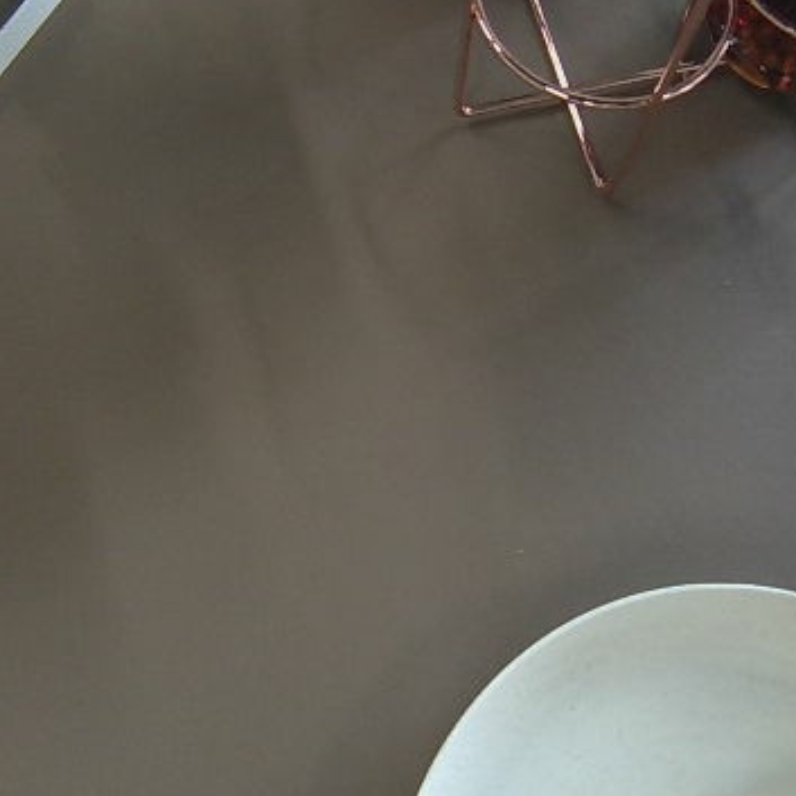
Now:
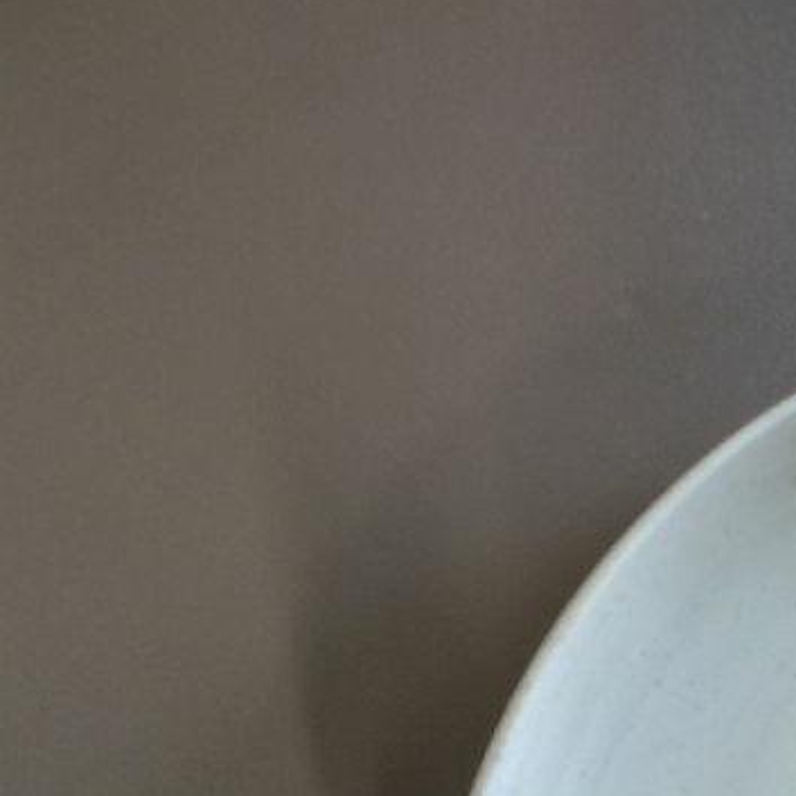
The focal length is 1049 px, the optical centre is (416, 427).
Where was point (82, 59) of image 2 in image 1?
[207, 511]
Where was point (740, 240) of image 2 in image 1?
[540, 564]
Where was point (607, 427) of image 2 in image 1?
[481, 668]
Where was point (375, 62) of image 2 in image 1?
[348, 495]
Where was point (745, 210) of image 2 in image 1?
[540, 549]
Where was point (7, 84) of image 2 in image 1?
[172, 527]
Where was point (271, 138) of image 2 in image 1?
[300, 539]
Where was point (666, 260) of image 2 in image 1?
[502, 579]
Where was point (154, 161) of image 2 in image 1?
[244, 557]
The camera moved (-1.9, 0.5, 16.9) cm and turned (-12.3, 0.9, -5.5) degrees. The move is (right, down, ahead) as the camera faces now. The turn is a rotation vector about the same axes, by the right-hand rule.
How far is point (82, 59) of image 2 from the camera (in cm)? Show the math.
Match in image 1: (207, 511)
Lens distortion: small
Without the rotation = (207, 511) rotated by (12.3, -0.9, 5.5) degrees = (192, 263)
Shift in y = 263 − 59 = 204 px
Pixels from centre = 263 − 427 = -164 px
Depth = (focal length × move down − pixels from centre × move ahead) / shift = (1049 × 0.5 − (-164) × 16.9) / 204 = (524.5 − (-2771.6)) / 204 = 3296.1 / 204 = 16.2 cm
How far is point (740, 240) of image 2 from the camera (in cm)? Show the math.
Match in image 1: (540, 564)
Lens distortion: small
Without the rotation = (540, 564) rotated by (12.3, -0.9, 5.5) degrees = (520, 349)
Shift in x = 520 − 740 = -220 px
Pixels from centre = 520 − 416 = 104 px
Depth = (focal length × move right − pixels from centre × move ahead) / shift = (1049 × (-1.9) − 104 × 16.9) / (-220) = (-1993.1 − 1757.6) / (-220) = -3750.7 / (-220) = 17.0 cm
